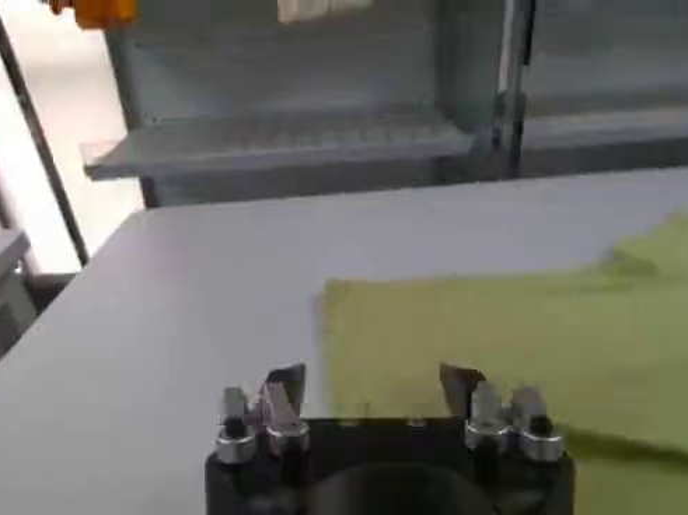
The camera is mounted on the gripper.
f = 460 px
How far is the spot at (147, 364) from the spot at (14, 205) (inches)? 71.0 in
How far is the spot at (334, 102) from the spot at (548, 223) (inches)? 39.3 in
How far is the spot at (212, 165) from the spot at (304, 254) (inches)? 26.2 in
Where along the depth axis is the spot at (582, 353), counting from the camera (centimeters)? 32.4 cm
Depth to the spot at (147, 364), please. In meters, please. 0.347 m
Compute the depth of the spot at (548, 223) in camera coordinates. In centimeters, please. 51.3 cm
